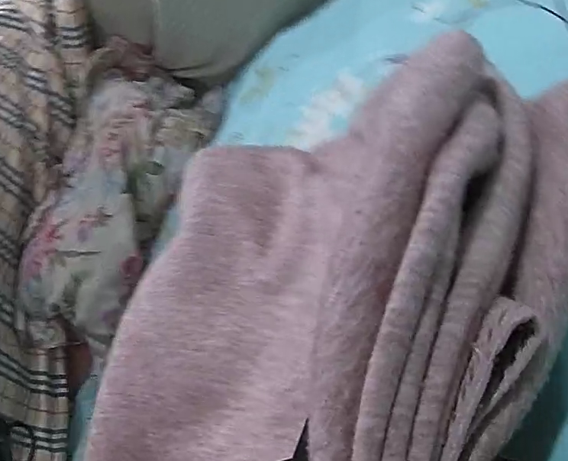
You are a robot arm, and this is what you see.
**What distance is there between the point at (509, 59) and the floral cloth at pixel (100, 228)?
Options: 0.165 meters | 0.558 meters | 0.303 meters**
0.558 meters

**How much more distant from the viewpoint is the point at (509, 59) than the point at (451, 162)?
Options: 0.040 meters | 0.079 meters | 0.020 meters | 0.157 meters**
0.079 meters

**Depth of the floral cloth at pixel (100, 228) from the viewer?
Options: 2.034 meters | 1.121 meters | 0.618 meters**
0.618 meters

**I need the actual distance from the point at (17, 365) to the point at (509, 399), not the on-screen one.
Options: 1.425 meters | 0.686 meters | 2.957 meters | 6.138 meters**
0.686 meters

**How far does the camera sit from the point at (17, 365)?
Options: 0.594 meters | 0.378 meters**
0.594 meters

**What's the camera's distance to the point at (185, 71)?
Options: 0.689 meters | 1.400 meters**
0.689 meters

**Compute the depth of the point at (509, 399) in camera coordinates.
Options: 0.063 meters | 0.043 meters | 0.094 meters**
0.094 meters

